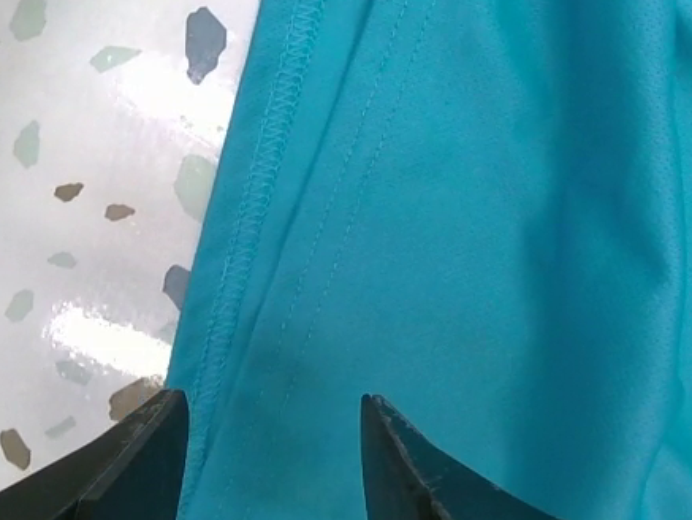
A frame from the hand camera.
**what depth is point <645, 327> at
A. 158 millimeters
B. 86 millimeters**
A. 158 millimeters

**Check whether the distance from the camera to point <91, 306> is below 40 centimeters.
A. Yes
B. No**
A. Yes

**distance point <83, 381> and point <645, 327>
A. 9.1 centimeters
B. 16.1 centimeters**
B. 16.1 centimeters

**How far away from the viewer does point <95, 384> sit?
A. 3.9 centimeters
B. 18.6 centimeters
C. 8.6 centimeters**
B. 18.6 centimeters

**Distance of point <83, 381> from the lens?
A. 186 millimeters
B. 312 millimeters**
A. 186 millimeters

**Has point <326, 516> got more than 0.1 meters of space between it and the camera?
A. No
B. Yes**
B. Yes

